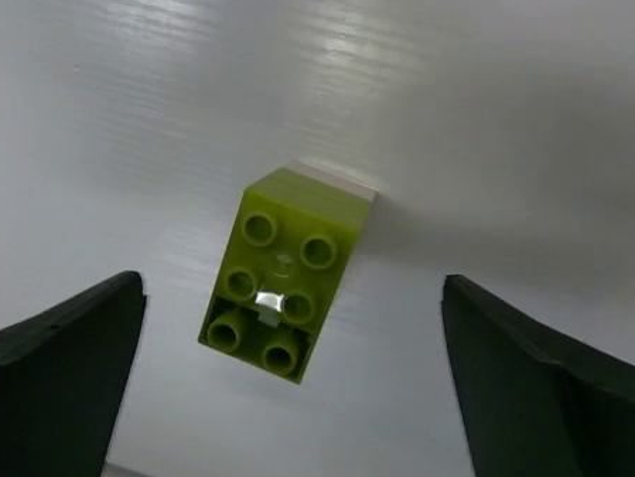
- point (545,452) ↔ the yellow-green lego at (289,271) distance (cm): 8
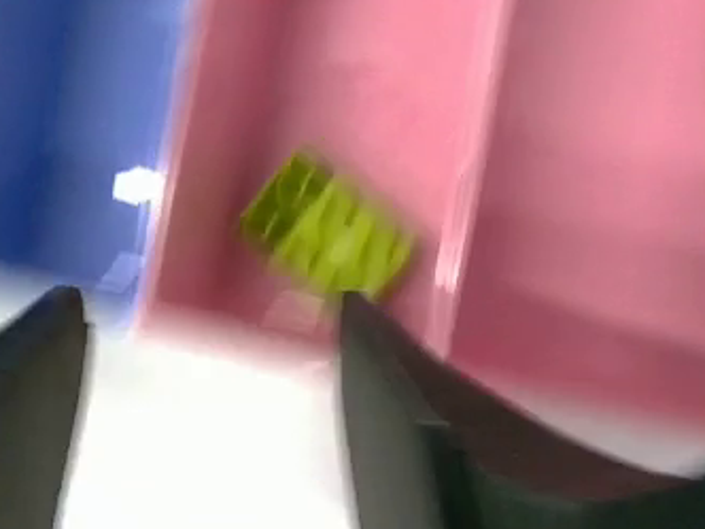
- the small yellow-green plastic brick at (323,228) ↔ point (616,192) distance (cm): 9
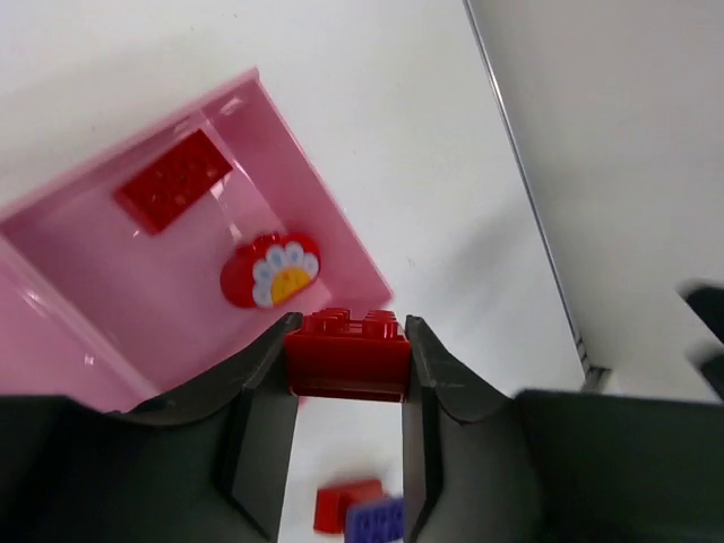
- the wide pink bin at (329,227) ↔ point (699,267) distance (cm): 50
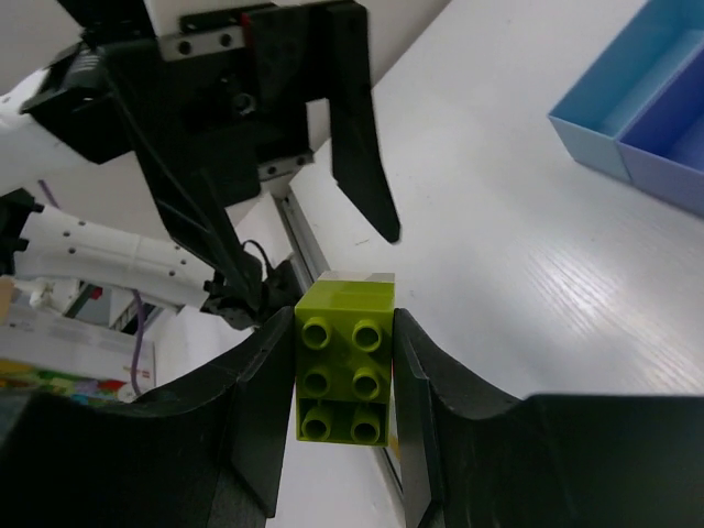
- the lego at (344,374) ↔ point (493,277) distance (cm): 34
